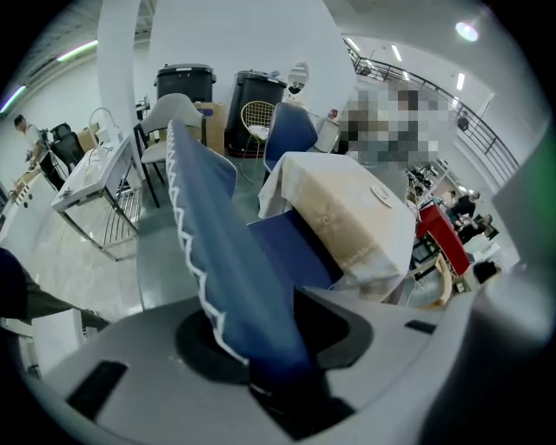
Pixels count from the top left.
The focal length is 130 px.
The surface at x=351, y=212 and the surface at x=243, y=156: which is further from the camera?
surface at x=243, y=156

Tell me the distance from the viewpoint to the surface at x=381, y=169. In cm, please.
88.3

How far is the surface at x=351, y=212 located from the surface at x=243, y=156 (cm)?
162.2

What depth does the camera see the surface at x=347, y=191 at (cm)?
46.2

Please report how much more distance separates the camera from the surface at x=283, y=109 than from the surface at x=301, y=275. In cm, please.
23.3

Along the viewing direction, how far away is the surface at x=320, y=201 (cm)?
44.0

how far away is the surface at x=347, y=191 from the surface at x=320, y=201
In cm, please.
13.4

